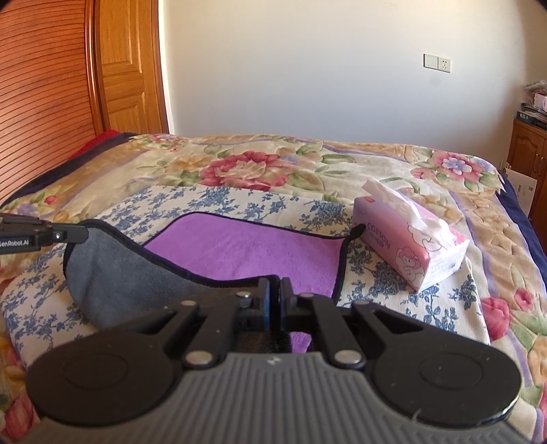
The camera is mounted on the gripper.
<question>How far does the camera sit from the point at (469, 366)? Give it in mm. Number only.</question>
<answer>41</answer>
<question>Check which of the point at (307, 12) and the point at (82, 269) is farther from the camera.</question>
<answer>point at (307, 12)</answer>
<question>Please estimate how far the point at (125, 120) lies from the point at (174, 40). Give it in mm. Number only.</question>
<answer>747</answer>
